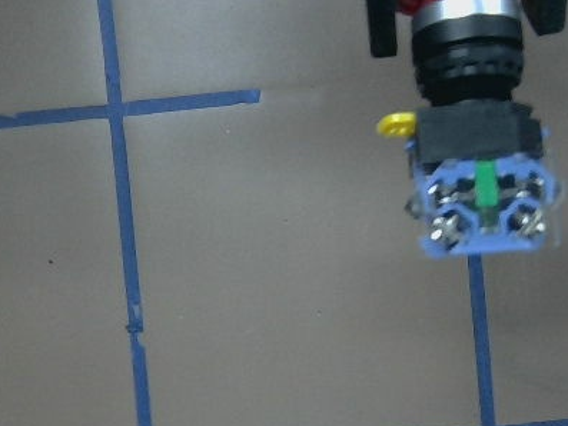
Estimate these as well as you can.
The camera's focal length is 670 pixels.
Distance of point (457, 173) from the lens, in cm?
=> 22.9 cm
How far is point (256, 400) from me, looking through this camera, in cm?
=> 46.0 cm
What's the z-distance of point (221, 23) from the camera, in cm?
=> 47.1 cm
